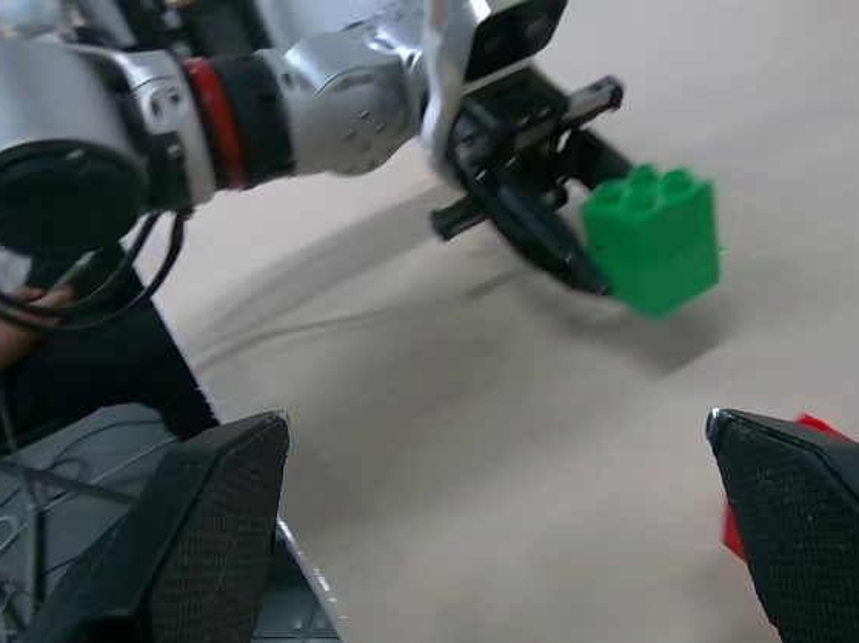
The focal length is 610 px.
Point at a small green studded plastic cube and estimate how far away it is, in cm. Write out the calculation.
Pixel: (648, 219)
Opposite edges: (643, 165), (660, 316)
Span in the image = √((660 - 643)² + (316 - 165)²) = 152 px
True span ≈ 5.4 cm
Depth = focal length × true span / span in the image = 610 × 5.4 / 152 = 21.7 cm
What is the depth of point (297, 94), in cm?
27.1
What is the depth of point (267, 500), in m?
0.089
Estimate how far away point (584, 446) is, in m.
0.219
